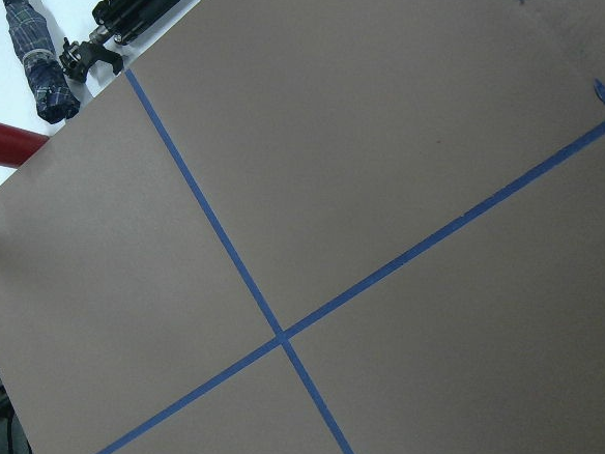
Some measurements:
farther from camera (the surface at [580, 436] vs the surface at [10, 98]): the surface at [10, 98]
measured distance the surface at [424, 450] to the surface at [156, 190]: 16.9 in
closest between the surface at [156, 190] and the surface at [424, 450]: the surface at [424, 450]
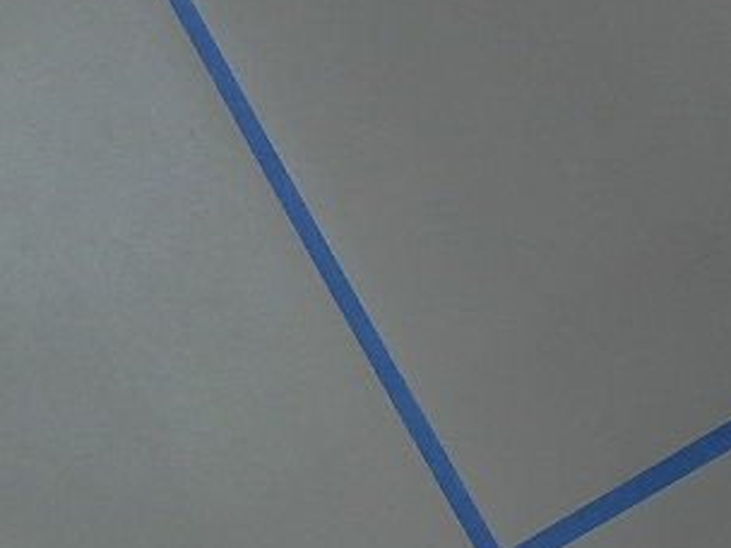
measured distance the surface at [537, 469] to the surface at [270, 224]: 6.6 in
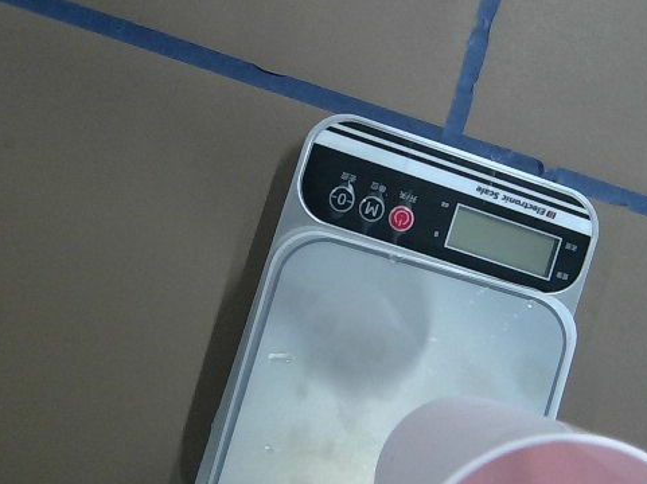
measured distance the surface at [202, 104] to the surface at [299, 248]: 3.3 in
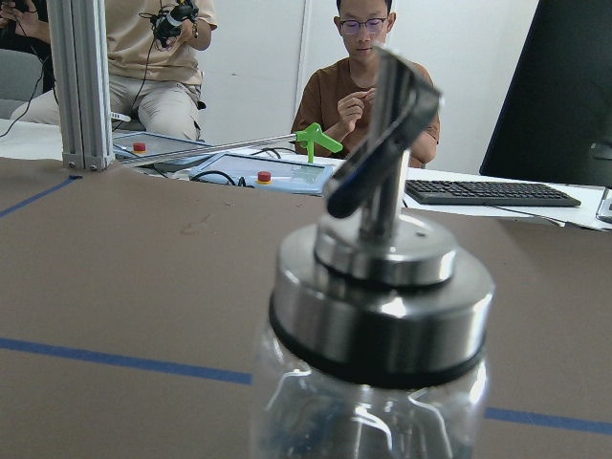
measured distance the surface at [260, 26] to the surface at [5, 434]: 94.5 in
